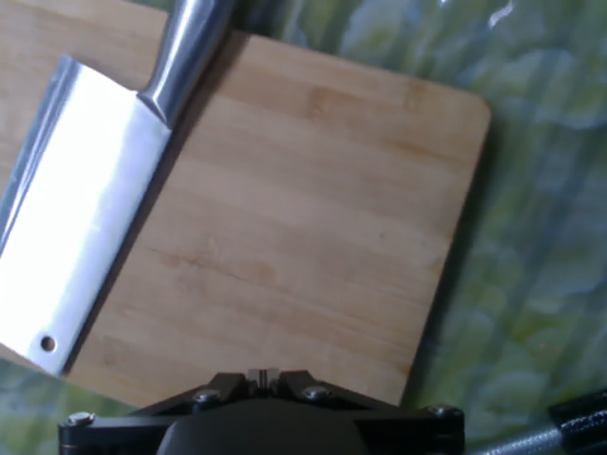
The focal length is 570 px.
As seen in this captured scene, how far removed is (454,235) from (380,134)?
69mm

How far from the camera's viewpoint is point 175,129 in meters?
0.328

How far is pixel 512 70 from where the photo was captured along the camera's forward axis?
0.324 meters

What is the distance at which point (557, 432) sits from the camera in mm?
325

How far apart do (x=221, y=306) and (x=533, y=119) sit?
0.671ft

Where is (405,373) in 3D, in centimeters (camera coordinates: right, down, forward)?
(5.7, 8.2, 32.6)

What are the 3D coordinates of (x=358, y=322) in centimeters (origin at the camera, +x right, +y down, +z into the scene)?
(3.1, 5.4, 32.6)

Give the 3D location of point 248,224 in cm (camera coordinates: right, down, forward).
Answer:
(-3.2, -0.2, 32.8)

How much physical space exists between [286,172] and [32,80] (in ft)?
0.534

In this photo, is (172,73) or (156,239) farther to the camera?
(156,239)

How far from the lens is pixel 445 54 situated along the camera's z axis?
327 mm

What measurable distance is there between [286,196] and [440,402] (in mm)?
151

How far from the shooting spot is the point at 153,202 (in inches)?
13.07

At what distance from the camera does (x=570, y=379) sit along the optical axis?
33.4cm

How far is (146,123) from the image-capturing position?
320 mm

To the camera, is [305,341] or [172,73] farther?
[305,341]

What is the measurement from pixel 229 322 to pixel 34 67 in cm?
19.1

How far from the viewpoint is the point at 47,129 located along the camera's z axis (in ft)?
1.086

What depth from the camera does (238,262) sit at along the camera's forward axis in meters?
0.330

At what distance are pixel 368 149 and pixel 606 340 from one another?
0.558ft
